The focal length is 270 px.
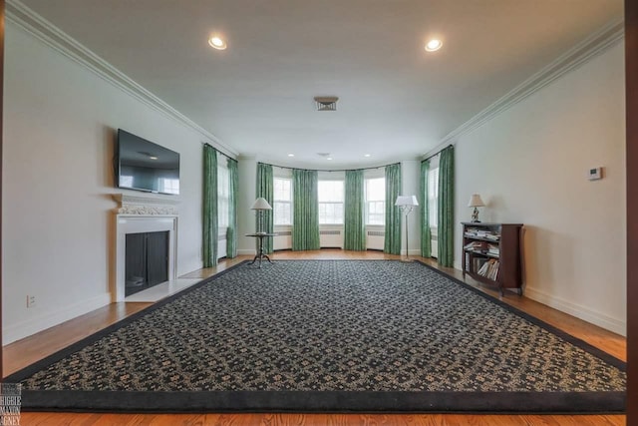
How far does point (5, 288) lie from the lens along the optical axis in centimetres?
215

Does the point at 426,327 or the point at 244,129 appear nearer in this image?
the point at 426,327

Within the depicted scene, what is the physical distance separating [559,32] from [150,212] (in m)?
4.75

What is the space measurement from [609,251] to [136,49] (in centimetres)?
471

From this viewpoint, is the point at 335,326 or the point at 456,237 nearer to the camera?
the point at 335,326

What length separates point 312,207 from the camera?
7.99 meters

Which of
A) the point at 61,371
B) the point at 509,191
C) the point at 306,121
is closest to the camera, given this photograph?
the point at 61,371

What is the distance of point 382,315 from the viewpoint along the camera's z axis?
2689mm

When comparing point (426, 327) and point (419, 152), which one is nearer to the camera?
point (426, 327)

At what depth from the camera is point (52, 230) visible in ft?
8.15

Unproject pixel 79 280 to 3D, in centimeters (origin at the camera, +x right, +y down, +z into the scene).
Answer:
(-240, 68, 273)

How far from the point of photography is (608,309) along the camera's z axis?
7.97ft

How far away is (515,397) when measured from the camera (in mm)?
1537

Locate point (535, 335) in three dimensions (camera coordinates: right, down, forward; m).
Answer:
(1.80, 1.02, 2.27)

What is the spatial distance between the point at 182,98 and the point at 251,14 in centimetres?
193

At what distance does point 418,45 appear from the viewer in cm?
250

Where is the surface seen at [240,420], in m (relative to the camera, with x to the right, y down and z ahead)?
(-0.41, 1.08, 1.42)

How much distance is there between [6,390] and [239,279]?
2660 millimetres

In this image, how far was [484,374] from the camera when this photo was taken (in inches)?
68.5

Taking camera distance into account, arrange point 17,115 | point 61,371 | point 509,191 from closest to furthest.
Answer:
1. point 61,371
2. point 17,115
3. point 509,191

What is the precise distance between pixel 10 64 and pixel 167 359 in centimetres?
265

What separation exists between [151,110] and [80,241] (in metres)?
1.95

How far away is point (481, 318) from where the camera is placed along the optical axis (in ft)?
8.59
